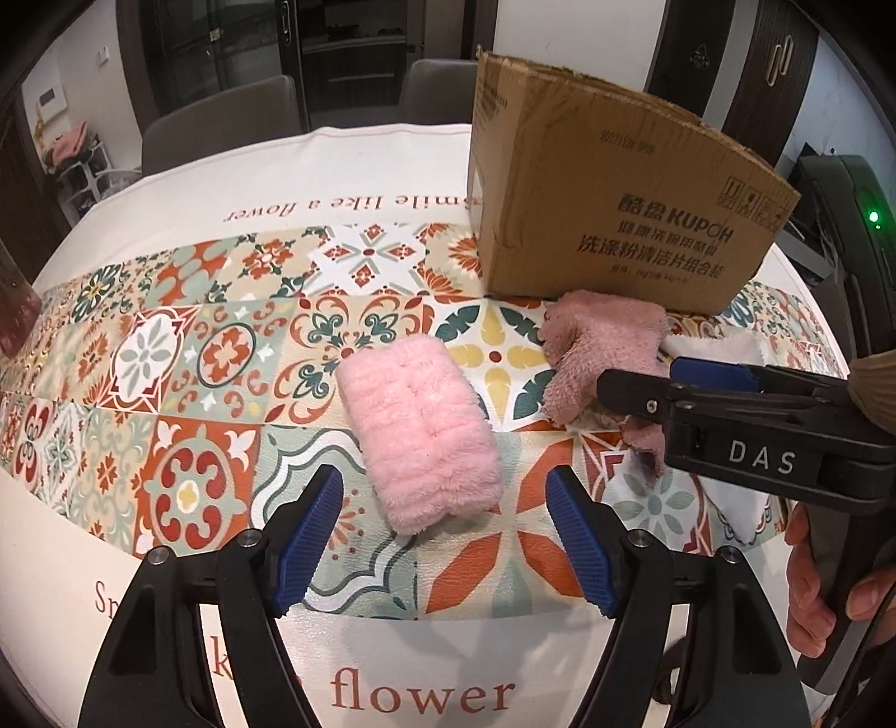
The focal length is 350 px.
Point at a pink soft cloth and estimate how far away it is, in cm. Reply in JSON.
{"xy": [421, 428], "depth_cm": 13.6}
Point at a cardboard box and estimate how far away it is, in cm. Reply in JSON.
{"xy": [602, 185], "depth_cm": 14.9}
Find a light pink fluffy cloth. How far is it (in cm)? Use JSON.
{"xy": [589, 332], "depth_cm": 15.8}
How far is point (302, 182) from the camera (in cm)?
32.3
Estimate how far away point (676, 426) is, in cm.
8.2
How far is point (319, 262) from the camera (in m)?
0.249
